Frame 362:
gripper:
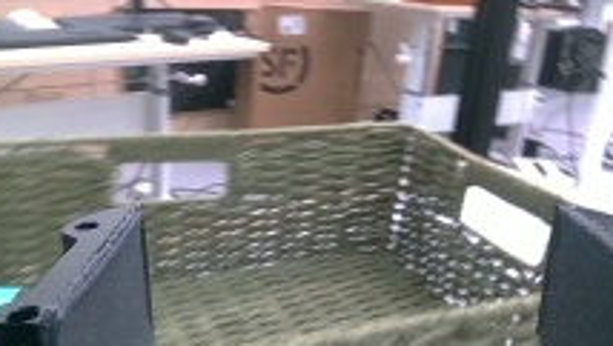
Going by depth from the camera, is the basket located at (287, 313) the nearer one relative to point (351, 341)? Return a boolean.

False

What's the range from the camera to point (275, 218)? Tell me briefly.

Measured from the camera, point (275, 218) is 0.47 m away.

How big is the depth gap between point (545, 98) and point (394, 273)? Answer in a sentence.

Point (545, 98) is more remote from the camera than point (394, 273) by 2.81 m.

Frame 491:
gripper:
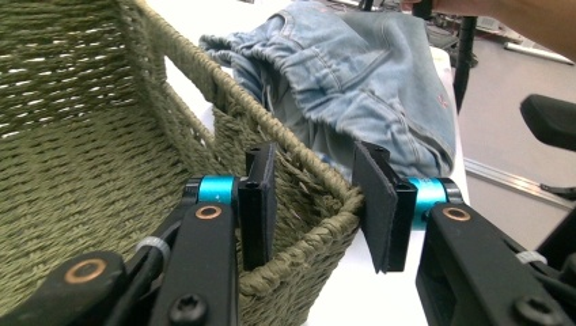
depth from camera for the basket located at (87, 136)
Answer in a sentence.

The basket located at (87, 136) lies at roughly 0.26 m from the camera.

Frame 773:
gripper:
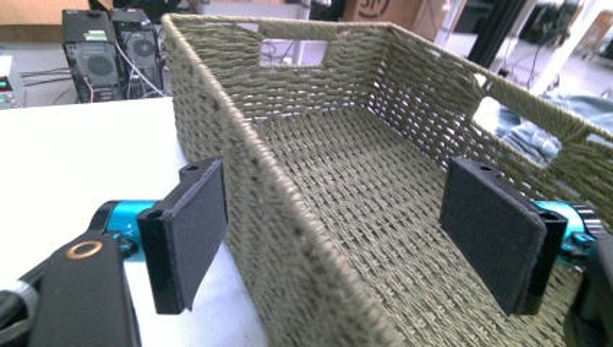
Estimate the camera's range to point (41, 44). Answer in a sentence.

From the viewpoint of this photo, point (41, 44) is 1.82 m away.

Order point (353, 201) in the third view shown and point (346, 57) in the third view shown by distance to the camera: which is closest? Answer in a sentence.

Looking at point (353, 201) in the third view shown and point (346, 57) in the third view shown, the camera sits closer to point (353, 201) in the third view shown.

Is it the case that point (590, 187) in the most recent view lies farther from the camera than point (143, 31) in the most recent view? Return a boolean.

False

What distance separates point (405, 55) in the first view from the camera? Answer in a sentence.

Point (405, 55) in the first view sits 2.46 m from the camera.

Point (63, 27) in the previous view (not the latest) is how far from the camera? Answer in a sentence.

The depth of point (63, 27) in the previous view (not the latest) is 0.22 m.

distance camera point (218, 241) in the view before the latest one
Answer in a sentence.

Seen from the camera, point (218, 241) in the view before the latest one lies at a depth of 0.06 m.

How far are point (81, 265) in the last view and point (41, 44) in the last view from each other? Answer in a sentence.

Point (81, 265) in the last view and point (41, 44) in the last view are 2.45 m apart.

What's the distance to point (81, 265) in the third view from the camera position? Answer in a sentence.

The camera sees point (81, 265) in the third view at a depth of 0.06 m.

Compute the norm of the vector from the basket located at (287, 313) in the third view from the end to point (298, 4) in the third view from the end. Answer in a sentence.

Measured in 3D, the distance from the basket located at (287, 313) in the third view from the end to point (298, 4) in the third view from the end is 2.41 m.

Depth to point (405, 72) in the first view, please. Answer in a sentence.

The range from the camera to point (405, 72) in the first view is 2.51 m.

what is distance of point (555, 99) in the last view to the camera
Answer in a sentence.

Point (555, 99) in the last view sits 0.45 m from the camera.

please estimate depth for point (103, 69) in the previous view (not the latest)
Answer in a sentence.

Looking through the camera, point (103, 69) in the previous view (not the latest) is about 0.25 m away.

